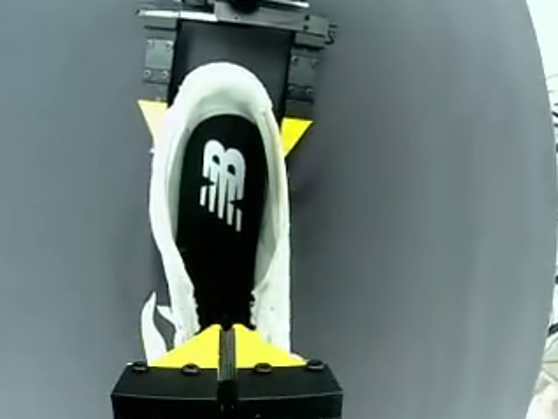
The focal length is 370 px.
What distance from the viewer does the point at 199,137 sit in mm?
248

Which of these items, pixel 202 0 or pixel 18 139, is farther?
pixel 18 139

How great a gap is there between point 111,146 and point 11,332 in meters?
0.20

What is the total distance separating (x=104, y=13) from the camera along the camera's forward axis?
27.0 cm

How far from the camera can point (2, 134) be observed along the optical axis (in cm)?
25.5

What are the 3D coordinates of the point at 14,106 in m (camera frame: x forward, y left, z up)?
(0.257, 0.230, 0.090)

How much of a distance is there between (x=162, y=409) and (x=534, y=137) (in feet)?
1.44

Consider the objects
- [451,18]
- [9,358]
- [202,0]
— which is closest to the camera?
[202,0]

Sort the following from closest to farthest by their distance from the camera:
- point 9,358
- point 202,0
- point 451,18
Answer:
point 202,0, point 9,358, point 451,18

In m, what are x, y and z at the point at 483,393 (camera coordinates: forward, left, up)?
(0.336, -0.237, -0.208)

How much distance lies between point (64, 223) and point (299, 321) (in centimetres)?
21.0

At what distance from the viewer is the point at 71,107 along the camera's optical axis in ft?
0.88

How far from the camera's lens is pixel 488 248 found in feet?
1.09

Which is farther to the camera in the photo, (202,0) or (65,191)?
(65,191)

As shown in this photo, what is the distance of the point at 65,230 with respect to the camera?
0.27 m

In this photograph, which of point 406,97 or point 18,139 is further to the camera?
point 406,97

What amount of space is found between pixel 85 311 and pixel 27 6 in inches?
11.60

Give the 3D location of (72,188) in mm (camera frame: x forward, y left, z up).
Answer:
(268, 166, 16)

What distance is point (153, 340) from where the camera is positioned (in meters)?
0.27

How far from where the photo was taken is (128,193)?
0.905 feet

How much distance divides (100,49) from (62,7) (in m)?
0.07

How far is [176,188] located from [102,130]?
9.8 cm

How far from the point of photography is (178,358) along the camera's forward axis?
93 millimetres
